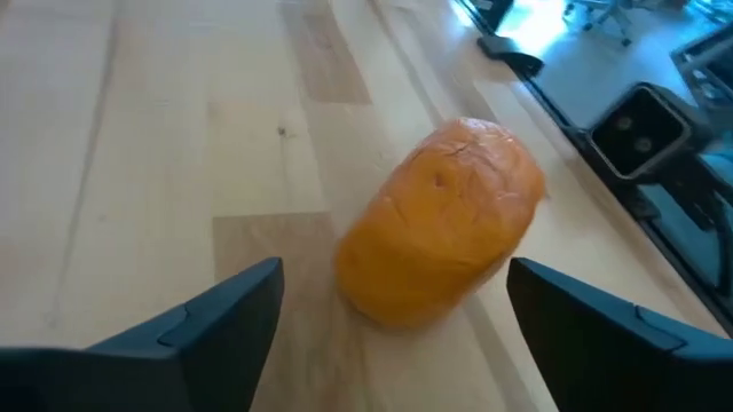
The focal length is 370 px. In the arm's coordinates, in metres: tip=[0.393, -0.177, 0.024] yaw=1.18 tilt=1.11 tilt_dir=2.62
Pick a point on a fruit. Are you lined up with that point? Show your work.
Fruit: pixel (441, 223)
Going straight down, the gripper lands at: (403, 274)
Error right in the image ≈ 0.005 m
Error up in the image ≈ 0.005 m
Image right, in the arm's axes = (cos(yaw), sin(yaw)) = (cos(1.18), sin(1.18)) = (0.381, 0.925)
Image up, in the arm's axes = (-sin(yaw), cos(yaw)) = (-0.925, 0.381)
Move = error right × image right + error up × image up = 0.005 × (0.381, 0.925) + 0.005 × (-0.925, 0.381) = (-0.003, 0.007) m
Target = tip + move = (0.393, -0.177) + (-0.003, 0.007) = (0.390, -0.170) m
Length of the move = √((-0.003)² + 0.007²) = 0.008 m
Lined up (within 0.02 m)? 0.008 < 0.02, so yes
